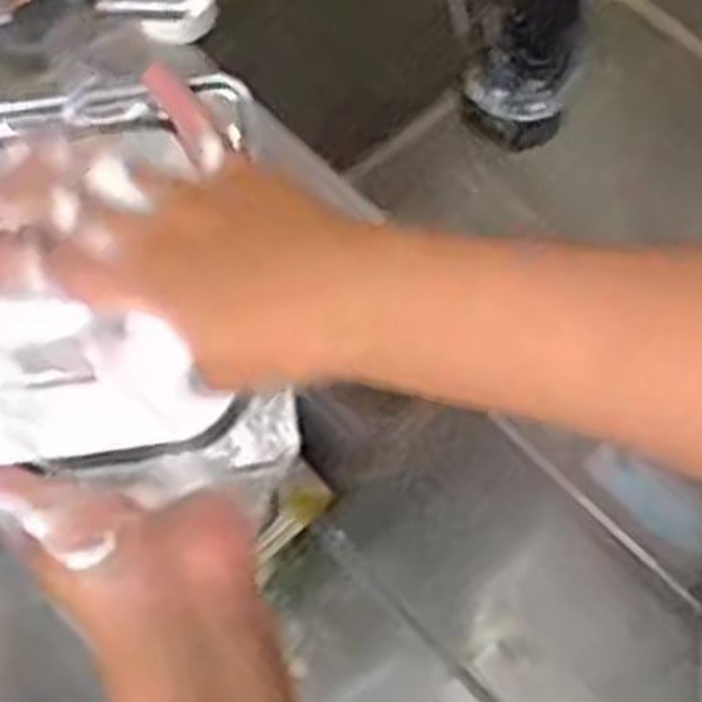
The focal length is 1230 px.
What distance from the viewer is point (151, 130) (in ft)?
1.582

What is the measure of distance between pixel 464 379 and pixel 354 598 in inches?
15.94

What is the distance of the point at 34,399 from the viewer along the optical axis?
0.481 metres

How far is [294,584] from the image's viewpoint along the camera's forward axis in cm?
79.7

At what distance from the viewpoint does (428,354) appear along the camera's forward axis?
1.390ft

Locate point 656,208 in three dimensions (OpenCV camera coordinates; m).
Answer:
(0.274, -0.130, 1.118)

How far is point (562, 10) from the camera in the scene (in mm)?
1073

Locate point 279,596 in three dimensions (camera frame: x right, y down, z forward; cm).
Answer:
(-4.6, 15.3, 79.6)

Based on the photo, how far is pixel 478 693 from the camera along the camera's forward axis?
0.784m

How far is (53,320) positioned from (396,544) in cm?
37.5

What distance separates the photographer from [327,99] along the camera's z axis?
1097 millimetres

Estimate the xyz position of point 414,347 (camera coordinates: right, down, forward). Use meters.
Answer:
(0.021, -0.002, 0.425)

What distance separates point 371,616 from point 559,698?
121 mm

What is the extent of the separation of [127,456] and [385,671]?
35.8 centimetres

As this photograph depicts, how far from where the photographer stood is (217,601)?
0.421m

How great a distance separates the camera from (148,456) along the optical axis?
19.20 inches

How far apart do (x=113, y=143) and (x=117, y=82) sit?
0.041 meters
